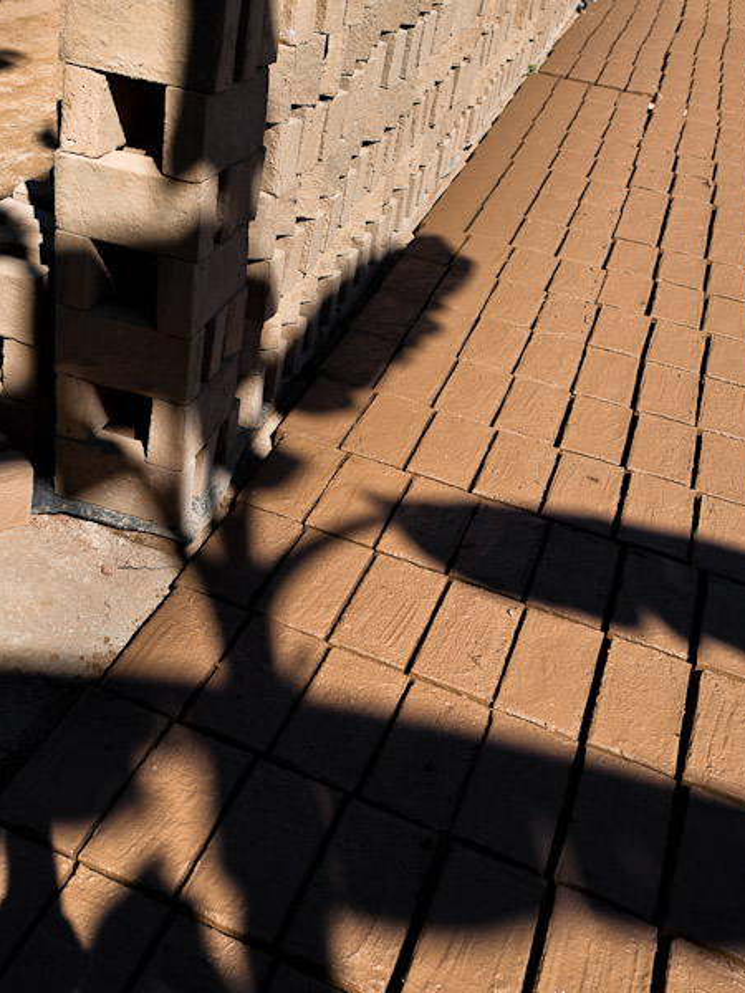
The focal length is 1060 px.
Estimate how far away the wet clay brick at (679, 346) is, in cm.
548.4
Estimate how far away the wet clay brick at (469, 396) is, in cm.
494.5
